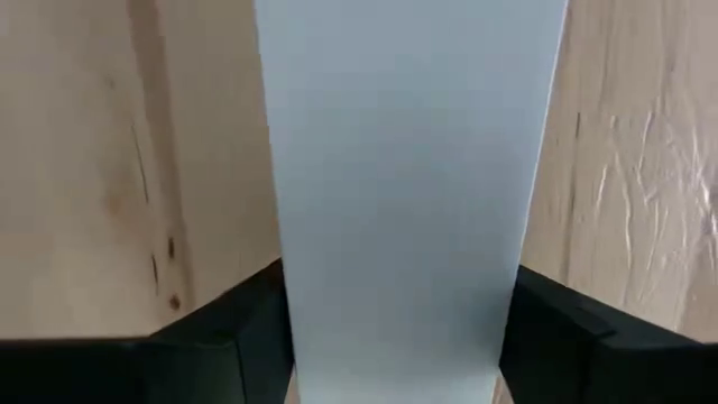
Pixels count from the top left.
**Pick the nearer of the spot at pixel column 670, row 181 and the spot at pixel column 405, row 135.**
the spot at pixel column 405, row 135

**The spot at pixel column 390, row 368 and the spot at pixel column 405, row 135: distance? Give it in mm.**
53mm

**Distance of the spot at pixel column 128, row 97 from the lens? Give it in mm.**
112mm

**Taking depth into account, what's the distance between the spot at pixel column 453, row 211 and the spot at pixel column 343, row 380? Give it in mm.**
48mm

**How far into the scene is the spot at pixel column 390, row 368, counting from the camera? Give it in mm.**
82mm

